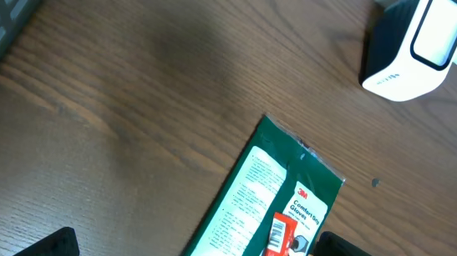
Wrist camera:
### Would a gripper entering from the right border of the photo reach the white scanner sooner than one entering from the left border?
Yes

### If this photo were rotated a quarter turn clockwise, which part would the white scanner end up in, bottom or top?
Bottom

